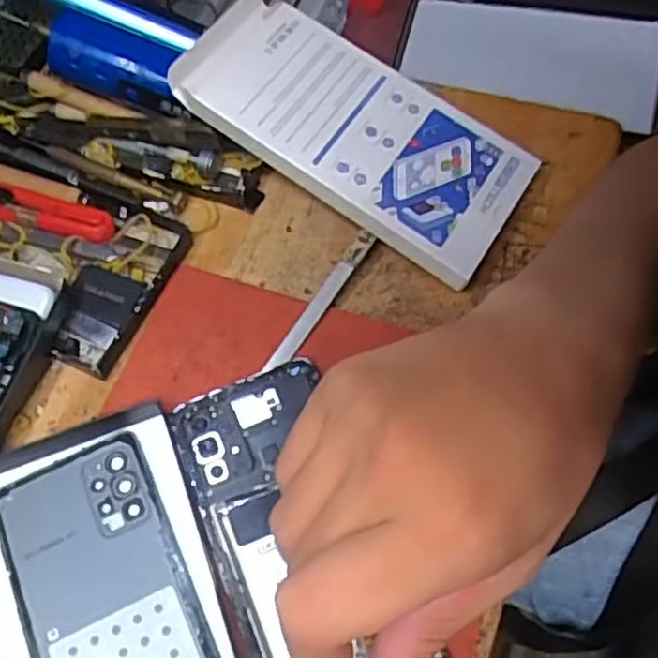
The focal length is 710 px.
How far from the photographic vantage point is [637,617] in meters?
0.402

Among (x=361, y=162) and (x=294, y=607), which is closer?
(x=294, y=607)

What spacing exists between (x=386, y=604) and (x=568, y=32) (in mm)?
424

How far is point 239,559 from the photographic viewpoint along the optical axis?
313 mm

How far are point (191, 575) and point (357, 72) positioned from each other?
10.92 inches

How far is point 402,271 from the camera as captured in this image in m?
0.393

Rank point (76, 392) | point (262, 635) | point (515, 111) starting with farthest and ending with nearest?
point (515, 111), point (76, 392), point (262, 635)

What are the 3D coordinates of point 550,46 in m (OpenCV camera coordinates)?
(0.149, -0.191, 0.493)

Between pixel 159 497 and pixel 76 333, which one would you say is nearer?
pixel 159 497

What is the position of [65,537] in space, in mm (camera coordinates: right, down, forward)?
(-123, 97, 323)

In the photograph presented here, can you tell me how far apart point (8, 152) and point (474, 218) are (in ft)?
0.911

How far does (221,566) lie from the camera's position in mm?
311

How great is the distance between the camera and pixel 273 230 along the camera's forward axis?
1.342 feet

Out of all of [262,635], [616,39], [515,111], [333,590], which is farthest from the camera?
[616,39]

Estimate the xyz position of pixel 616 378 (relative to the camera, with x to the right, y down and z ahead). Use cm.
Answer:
(9.3, 1.6, 23.6)

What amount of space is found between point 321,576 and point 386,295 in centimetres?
21.5

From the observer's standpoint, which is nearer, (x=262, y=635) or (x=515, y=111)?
(x=262, y=635)

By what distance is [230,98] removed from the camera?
1.225 feet

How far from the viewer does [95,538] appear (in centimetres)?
32.2

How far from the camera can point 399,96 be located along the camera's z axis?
1.304 ft

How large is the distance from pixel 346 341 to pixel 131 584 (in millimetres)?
155

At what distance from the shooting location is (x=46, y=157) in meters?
0.415

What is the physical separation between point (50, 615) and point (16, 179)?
248 millimetres
